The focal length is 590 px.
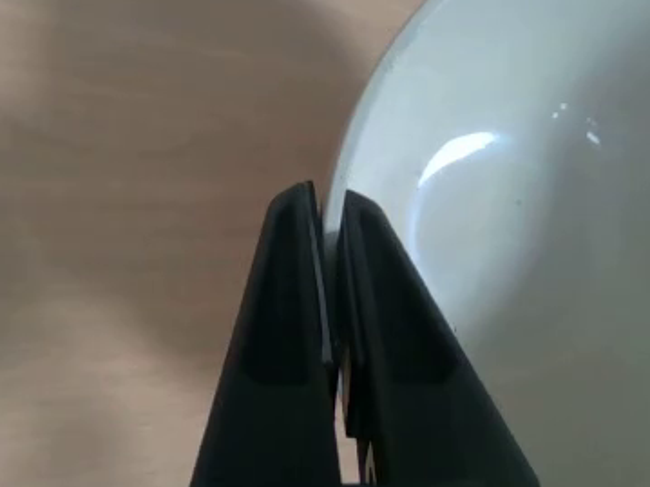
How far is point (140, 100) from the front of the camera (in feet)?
0.525

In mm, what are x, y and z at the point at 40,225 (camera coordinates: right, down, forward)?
(-71, -5, 142)

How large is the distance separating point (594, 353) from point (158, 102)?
0.472 feet

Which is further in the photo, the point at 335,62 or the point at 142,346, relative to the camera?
the point at 335,62

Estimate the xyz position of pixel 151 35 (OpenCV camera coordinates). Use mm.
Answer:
(-51, -61, 169)

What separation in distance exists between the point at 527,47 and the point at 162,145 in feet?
0.326

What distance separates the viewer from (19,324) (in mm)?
144

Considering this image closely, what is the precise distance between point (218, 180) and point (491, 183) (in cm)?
7.9

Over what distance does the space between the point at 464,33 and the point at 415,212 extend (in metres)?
0.049

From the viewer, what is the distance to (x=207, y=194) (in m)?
0.166

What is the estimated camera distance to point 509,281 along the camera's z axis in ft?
0.594

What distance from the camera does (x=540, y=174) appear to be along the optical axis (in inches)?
6.97

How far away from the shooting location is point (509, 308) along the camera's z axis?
18.1cm

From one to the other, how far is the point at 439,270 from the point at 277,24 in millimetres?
99

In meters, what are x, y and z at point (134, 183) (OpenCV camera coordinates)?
(-0.051, -0.016, 0.154)

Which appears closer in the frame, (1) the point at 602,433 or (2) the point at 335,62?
(1) the point at 602,433

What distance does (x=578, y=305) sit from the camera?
0.180 meters

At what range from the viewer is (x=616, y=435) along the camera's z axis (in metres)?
0.166

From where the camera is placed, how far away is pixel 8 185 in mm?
134

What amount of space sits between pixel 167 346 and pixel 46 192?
55 millimetres
